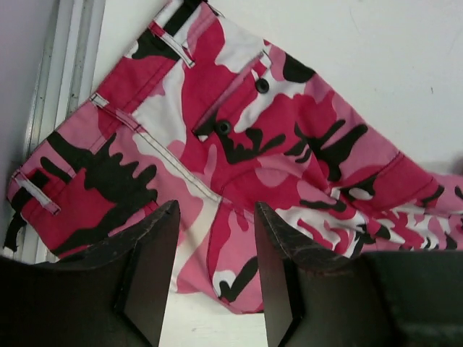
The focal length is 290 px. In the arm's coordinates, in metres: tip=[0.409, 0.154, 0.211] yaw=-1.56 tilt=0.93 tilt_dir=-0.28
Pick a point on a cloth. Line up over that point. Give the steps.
Cloth: at (207, 119)
Spot straight below the gripper: (170, 191)
Gap right in the picture ~ 0.047 m
Gap up in the picture ~ 0.078 m
Picture right, in the arm's axes = (cos(yaw), sin(yaw)) = (cos(-1.56), sin(-1.56)) = (0.011, -1.000)
Picture up, in the arm's axes = (-sin(yaw), cos(yaw)) = (1.000, 0.011)
Move = gap right * picture right + gap up * picture up = 0.047 * (0.011, -1.000) + 0.078 * (1.000, 0.011) = (0.079, -0.046) m
New position = tip + move = (0.409, 0.154) + (0.079, -0.046) = (0.488, 0.108) m
Distance to move = sqrt(0.079**2 + (-0.046)**2) = 0.091 m
Lined up to begin with (within 0.02 m)? 0.091 >= 0.02, so no
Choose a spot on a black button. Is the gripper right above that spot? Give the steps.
Black button: at (262, 86)
Spot straight below the gripper: (170, 191)
Gap right in the picture ~ 0.110 m
Gap up in the picture ~ 0.120 m
Picture right, in the arm's axes = (cos(yaw), sin(yaw)) = (cos(-1.56), sin(-1.56)) = (0.011, -1.000)
Picture up, in the arm's axes = (-sin(yaw), cos(yaw)) = (1.000, 0.011)
Move = gap right * picture right + gap up * picture up = 0.110 * (0.011, -1.000) + 0.120 * (1.000, 0.011) = (0.121, -0.109) m
New position = tip + move = (0.409, 0.154) + (0.121, -0.109) = (0.530, 0.045) m
Distance to move = sqrt(0.121**2 + (-0.109)**2) = 0.163 m
Lined up (within 0.02 m)? 0.163 >= 0.02, so no
